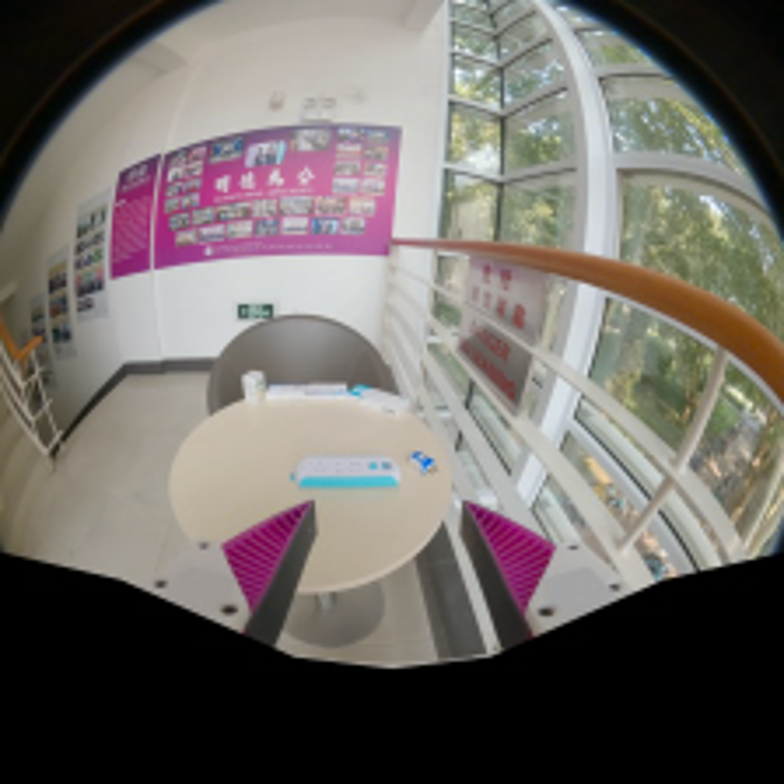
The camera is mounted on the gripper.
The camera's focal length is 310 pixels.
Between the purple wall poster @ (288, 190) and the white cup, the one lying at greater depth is the purple wall poster.
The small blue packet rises 20 mm from the table.
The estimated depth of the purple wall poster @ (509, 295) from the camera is 625 mm.
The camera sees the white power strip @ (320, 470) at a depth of 526 mm.
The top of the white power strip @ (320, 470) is 30 mm above the table.
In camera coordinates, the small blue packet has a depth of 588 mm.
